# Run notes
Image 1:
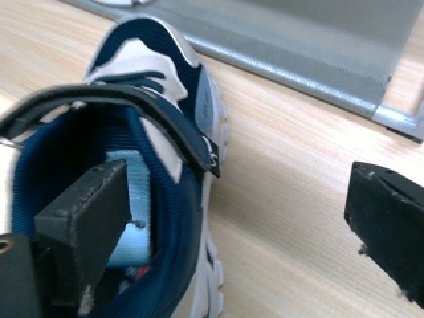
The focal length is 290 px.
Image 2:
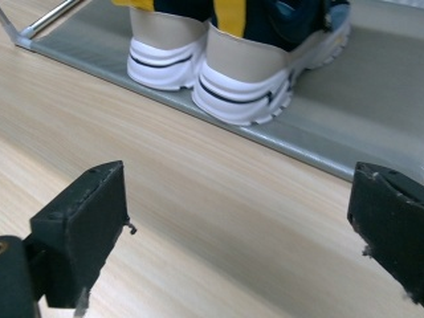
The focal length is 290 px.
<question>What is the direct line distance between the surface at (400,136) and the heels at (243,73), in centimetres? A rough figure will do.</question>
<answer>14</answer>
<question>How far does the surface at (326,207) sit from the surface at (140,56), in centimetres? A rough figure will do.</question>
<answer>20</answer>
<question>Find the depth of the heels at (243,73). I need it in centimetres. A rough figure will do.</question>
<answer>22</answer>
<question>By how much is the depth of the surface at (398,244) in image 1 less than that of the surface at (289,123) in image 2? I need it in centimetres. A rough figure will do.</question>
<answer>18</answer>
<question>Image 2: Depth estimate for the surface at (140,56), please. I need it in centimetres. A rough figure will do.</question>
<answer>26</answer>
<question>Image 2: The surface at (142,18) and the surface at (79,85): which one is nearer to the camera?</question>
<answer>surface at (142,18)</answer>
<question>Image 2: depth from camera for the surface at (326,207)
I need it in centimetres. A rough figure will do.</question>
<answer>21</answer>
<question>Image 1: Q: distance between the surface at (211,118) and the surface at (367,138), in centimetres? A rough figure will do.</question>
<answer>11</answer>
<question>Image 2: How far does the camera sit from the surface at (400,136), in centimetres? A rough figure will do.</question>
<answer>23</answer>
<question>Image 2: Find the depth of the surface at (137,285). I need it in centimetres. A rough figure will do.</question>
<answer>19</answer>
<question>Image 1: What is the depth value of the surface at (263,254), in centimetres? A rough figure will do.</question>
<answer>17</answer>
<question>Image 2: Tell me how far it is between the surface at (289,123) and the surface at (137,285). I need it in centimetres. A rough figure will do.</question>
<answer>17</answer>
